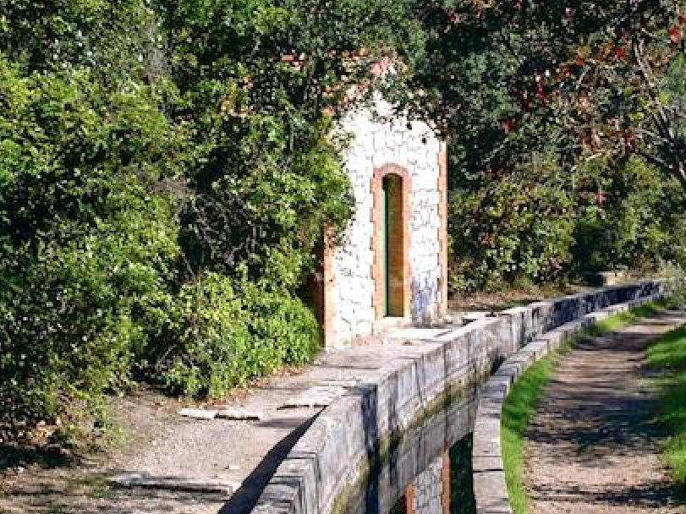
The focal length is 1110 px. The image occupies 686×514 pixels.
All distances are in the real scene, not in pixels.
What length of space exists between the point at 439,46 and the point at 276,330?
5726 millimetres

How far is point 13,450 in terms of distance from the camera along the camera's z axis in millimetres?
9135

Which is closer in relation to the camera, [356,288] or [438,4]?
[438,4]

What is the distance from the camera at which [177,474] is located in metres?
9.25

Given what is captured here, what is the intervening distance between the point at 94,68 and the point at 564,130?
422 centimetres

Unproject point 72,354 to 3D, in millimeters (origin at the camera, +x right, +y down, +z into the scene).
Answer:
(-2155, 781, 8880)

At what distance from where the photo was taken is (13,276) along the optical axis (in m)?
7.39

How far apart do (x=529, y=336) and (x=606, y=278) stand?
9843mm

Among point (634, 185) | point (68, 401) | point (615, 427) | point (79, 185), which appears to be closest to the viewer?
point (79, 185)

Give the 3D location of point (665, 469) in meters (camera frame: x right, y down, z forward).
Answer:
(2.69, 1.78, 9.11)

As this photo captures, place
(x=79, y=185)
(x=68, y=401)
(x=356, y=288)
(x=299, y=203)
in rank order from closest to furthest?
(x=79, y=185) < (x=68, y=401) < (x=299, y=203) < (x=356, y=288)

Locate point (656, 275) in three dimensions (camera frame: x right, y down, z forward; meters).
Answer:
(8.86, 0.51, 30.98)

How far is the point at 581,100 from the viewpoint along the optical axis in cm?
798

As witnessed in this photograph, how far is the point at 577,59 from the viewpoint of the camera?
784cm

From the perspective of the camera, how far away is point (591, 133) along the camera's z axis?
790 centimetres

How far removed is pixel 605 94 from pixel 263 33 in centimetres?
545

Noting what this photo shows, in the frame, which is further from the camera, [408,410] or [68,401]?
[408,410]

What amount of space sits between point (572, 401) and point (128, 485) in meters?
6.13

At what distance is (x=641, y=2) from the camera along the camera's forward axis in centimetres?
796

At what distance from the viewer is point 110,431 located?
31.5 ft

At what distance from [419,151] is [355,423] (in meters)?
9.87

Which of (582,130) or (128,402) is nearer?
(582,130)

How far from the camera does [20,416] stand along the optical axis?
884cm
